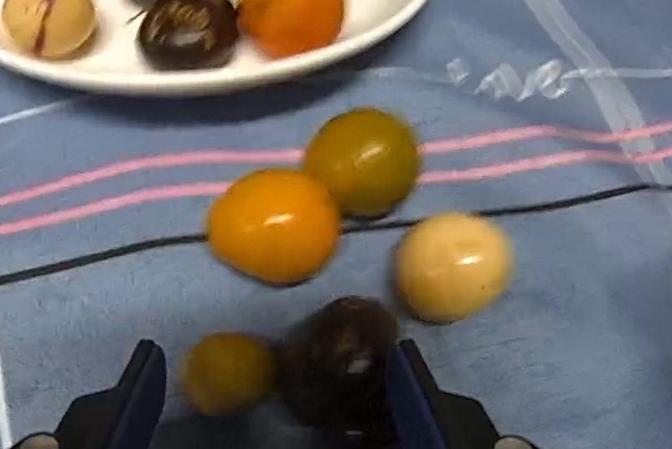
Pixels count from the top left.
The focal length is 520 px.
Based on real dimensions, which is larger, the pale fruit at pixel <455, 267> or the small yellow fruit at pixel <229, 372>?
The pale fruit

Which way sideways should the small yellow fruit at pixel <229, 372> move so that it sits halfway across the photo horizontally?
Right

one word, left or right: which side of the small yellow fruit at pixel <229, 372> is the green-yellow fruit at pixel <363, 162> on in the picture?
Right

